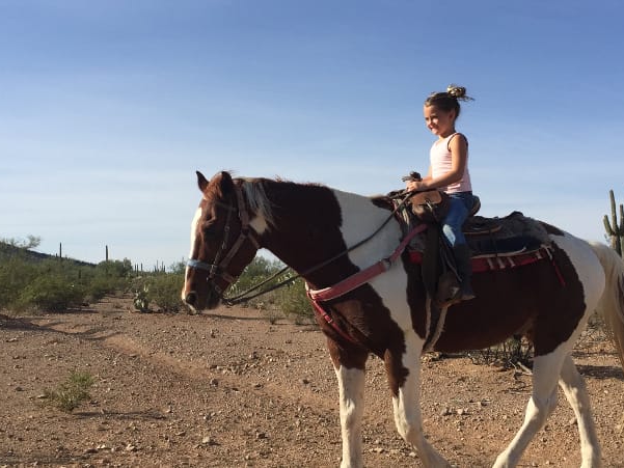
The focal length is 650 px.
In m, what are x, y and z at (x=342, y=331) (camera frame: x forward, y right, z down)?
(3.96, 0.18, 0.60)

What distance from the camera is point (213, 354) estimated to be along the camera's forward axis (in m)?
11.9

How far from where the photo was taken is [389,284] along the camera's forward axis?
150 inches

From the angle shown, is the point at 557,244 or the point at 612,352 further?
the point at 612,352

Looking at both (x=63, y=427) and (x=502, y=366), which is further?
(x=502, y=366)

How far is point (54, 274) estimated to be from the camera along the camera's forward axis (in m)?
25.9

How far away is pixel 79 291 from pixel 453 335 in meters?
22.3

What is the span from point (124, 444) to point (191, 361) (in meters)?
5.43

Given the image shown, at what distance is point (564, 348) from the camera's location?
444 centimetres

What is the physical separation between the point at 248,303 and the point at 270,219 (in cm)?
2024

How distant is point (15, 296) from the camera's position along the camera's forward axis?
18971 mm

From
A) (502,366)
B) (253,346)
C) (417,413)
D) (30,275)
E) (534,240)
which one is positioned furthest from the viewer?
(30,275)

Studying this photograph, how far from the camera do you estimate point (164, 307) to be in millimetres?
22066

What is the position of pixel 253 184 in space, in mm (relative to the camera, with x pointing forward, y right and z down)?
(3952, -354, -304)

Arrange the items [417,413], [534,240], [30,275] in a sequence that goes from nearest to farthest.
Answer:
1. [417,413]
2. [534,240]
3. [30,275]

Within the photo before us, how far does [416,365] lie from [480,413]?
12.8 ft

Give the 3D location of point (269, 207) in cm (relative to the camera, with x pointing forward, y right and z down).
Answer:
(392, -26, -16)

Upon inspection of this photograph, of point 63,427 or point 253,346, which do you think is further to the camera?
point 253,346

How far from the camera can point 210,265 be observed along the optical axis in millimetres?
3757

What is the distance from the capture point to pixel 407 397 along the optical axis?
3741 millimetres

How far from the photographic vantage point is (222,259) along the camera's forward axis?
3794mm

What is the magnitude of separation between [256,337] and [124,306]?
12621 millimetres

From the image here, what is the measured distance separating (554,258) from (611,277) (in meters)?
0.97
